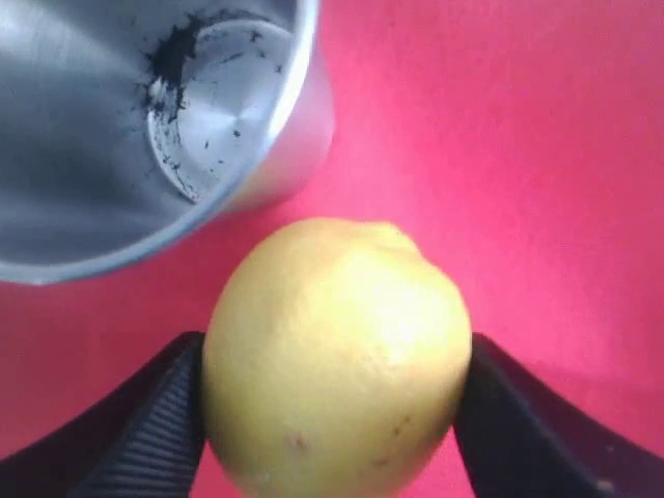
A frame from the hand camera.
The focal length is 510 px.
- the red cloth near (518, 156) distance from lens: 13.1 cm
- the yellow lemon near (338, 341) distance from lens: 8.9 cm
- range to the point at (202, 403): 10.6 cm
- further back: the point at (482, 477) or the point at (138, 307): The point at (138, 307)
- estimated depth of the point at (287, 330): 9.0 cm
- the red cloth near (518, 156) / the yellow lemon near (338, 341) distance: 7.4 cm
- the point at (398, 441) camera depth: 9.2 cm
